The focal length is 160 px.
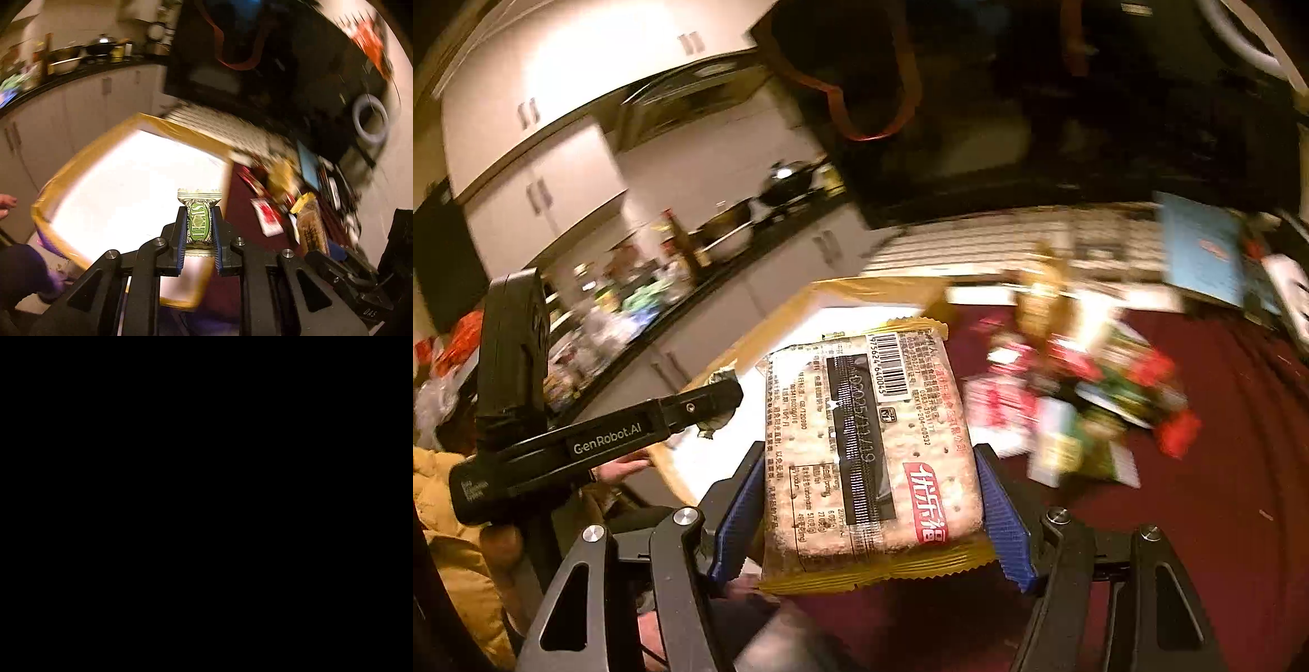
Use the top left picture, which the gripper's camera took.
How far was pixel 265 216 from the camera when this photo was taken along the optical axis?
26.5cm

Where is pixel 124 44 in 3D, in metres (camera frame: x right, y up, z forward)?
(-0.645, 1.066, 0.922)

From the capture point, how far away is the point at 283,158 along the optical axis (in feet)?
1.352

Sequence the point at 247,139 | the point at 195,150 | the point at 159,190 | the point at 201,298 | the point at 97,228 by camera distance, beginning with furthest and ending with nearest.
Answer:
the point at 247,139 → the point at 195,150 → the point at 159,190 → the point at 97,228 → the point at 201,298

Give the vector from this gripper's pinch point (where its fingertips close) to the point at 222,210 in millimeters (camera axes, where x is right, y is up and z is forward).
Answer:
(38, -35, 130)

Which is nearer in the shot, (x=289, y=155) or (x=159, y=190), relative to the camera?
(x=159, y=190)

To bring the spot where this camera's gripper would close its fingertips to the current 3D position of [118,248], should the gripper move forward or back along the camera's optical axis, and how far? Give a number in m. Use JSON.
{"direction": "forward", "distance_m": 0.033}

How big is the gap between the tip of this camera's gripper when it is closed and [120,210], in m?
0.139

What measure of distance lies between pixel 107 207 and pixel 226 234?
18.8 cm

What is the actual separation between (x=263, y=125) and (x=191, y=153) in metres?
0.272

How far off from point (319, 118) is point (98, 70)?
4.013 ft

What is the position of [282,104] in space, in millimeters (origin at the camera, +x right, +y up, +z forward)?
(246, 196, 401)

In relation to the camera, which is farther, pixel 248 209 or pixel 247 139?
pixel 247 139

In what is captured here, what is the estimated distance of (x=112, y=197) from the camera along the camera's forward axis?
0.704 ft

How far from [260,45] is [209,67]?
157 millimetres

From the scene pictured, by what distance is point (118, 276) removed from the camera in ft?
0.179

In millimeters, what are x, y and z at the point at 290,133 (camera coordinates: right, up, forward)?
(301, 119, 458)

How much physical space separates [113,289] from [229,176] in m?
0.302

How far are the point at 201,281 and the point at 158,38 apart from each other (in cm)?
203.4

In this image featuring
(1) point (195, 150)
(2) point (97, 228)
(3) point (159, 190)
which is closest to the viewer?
(2) point (97, 228)

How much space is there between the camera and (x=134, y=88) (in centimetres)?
125.9

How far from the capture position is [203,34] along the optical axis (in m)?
0.307

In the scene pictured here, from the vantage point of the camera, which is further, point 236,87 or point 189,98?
point 189,98

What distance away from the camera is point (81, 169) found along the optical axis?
20.5cm

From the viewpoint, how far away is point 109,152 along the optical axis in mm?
270

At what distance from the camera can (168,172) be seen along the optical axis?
0.292m

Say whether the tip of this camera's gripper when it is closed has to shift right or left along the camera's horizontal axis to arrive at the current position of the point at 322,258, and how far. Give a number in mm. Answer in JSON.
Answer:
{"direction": "right", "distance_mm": 108}
